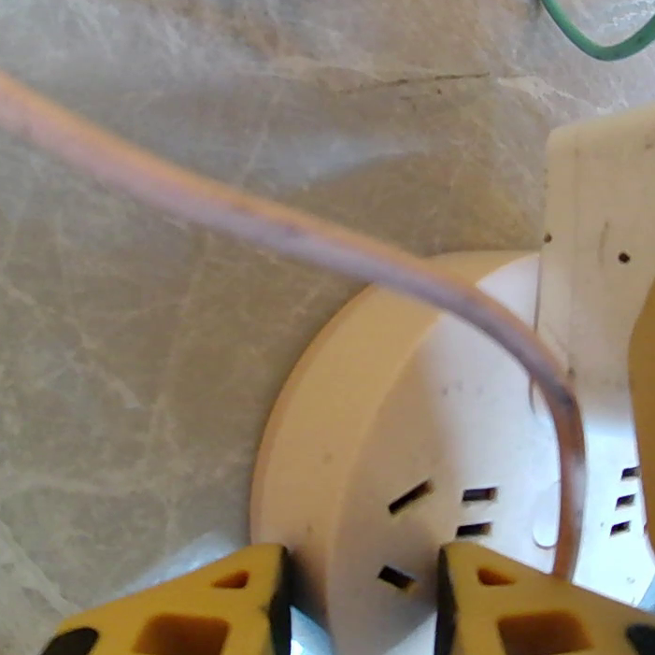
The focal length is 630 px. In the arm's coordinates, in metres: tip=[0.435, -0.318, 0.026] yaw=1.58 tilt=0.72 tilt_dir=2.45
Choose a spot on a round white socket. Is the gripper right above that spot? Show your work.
Round white socket: pixel (346, 460)
Where the gripper would land: (312, 537)
Gap right in the picture ≈ 0.000 m
Gap up in the picture ≈ 0.015 m
Picture right, in the arm's axes = (cos(yaw), sin(yaw)) = (cos(1.58), sin(1.58)) = (-0.009, 1.000)
Picture up, in the arm's axes = (-sin(yaw), cos(yaw)) = (-1.000, -0.009)
Move = gap right × picture right + gap up × picture up = 0.000 × (-0.009, 1.000) + 0.015 × (-1.000, -0.009) = (-0.015, 0.000) m
New position = tip + move = (0.435, -0.318) + (-0.015, 0.000) = (0.420, -0.318) m
Distance to move = √((-0.015)² + 0.000²) = 0.015 m
Lined up (within 0.02 m)? 0.015 < 0.02, so yes
